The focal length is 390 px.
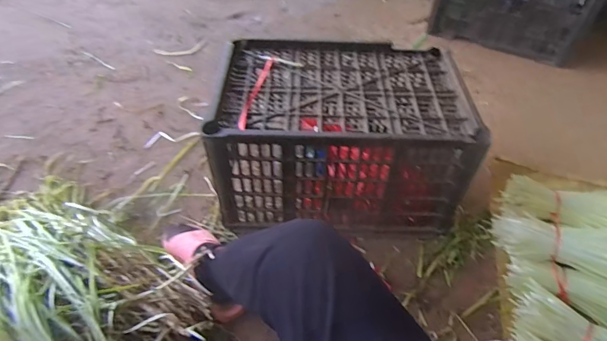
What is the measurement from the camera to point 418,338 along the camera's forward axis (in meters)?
0.42

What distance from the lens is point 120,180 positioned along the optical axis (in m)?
0.95

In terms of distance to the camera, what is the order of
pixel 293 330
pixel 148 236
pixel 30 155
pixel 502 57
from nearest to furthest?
pixel 293 330, pixel 148 236, pixel 30 155, pixel 502 57

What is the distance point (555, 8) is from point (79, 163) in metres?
1.48

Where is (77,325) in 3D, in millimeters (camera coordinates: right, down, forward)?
(-341, 235, 592)

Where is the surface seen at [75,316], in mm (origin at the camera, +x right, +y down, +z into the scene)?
(-349, 223, 598)

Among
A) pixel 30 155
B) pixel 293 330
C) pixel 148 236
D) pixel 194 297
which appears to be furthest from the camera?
pixel 30 155

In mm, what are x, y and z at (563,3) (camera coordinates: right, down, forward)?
(817, -523, 1230)

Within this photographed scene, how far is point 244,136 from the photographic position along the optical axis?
674 mm

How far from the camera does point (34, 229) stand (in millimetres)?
725

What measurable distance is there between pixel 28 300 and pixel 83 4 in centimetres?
133.8

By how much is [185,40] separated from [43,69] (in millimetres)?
460

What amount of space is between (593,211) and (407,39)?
84.5 centimetres

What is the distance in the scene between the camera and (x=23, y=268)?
0.65 m

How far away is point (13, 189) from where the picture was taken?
2.986 feet

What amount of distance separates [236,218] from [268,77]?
305 millimetres

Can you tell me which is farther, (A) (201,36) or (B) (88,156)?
(A) (201,36)

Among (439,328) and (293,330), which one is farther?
(439,328)

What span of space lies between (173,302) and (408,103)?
22.16 inches

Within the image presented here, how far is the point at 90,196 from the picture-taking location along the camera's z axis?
915mm

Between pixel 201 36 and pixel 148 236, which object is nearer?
pixel 148 236

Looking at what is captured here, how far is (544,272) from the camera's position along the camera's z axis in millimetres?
739

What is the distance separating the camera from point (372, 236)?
0.87 meters
